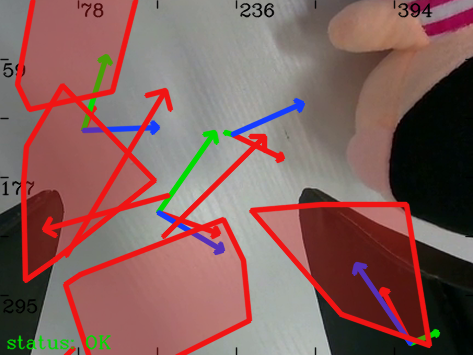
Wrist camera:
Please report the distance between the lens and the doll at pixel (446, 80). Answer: 17.3 centimeters.
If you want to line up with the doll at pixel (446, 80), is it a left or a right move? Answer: Right.
